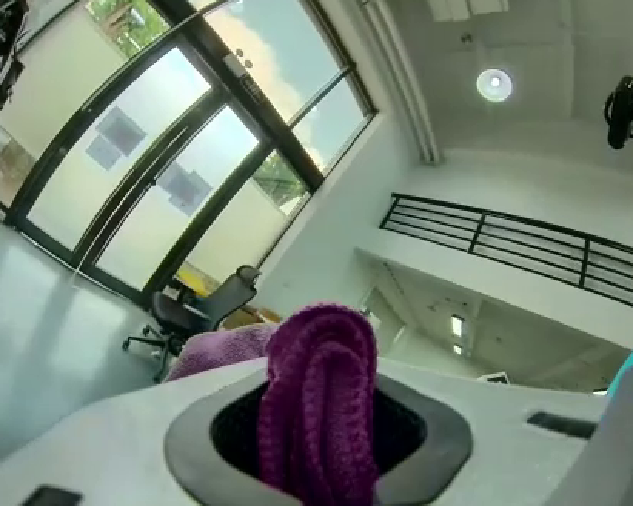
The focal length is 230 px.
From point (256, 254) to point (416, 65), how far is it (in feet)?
14.29

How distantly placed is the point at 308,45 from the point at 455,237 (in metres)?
3.69

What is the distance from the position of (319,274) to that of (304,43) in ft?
11.56

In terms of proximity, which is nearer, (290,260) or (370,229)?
(290,260)

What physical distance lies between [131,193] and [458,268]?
4.10m

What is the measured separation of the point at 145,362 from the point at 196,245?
4.699 feet

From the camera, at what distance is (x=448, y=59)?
2.91 meters

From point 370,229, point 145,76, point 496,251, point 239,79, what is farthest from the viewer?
point 370,229

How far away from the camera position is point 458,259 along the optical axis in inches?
120.36

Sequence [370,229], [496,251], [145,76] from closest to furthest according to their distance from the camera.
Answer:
[145,76], [496,251], [370,229]

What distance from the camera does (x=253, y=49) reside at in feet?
7.37

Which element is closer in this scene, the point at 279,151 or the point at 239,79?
the point at 239,79

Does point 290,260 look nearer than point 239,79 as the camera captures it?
No

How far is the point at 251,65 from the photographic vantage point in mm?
2243

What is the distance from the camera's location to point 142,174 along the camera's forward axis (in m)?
1.95

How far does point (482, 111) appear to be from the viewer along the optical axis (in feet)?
10.74

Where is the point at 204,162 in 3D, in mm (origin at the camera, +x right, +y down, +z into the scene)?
(-1274, -1028, 2361)

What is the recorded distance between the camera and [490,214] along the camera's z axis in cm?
313.1

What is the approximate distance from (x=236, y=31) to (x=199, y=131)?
136.5cm

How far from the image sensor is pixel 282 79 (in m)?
2.65

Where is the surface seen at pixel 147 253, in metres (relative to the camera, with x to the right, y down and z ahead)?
(-1.878, 0.016, 2.233)

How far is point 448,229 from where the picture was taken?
11.366 feet

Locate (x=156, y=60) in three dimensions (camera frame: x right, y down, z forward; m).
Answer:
(-1.618, -1.946, 1.624)
